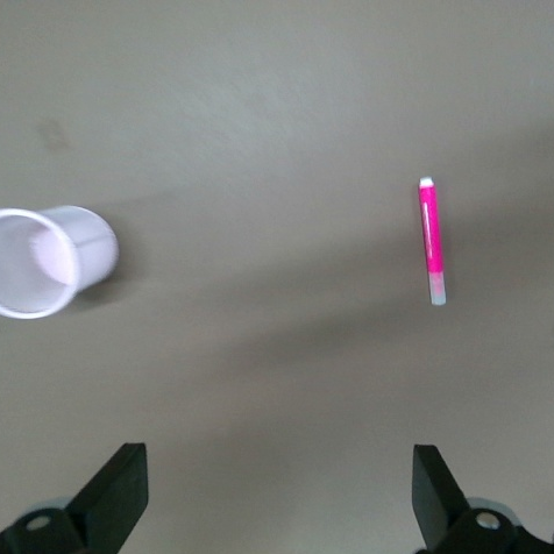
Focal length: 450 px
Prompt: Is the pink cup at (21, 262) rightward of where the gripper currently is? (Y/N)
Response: N

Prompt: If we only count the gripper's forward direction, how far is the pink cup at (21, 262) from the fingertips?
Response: Something like 9.9 inches.

